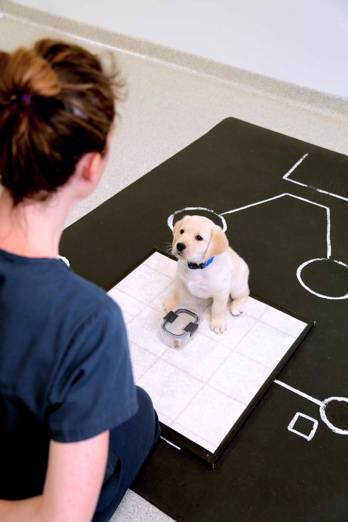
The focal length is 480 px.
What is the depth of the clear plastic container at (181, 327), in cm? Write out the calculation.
Endpoints: (192, 308), (166, 345)
Real size ≈ 14.2 cm
Size in pixels = √((192 - 166)² + (345 - 308)²) = 45 px
Depth = focal length × real size / size in pixels = 480 × 14.2 / 45 = 151.5 cm
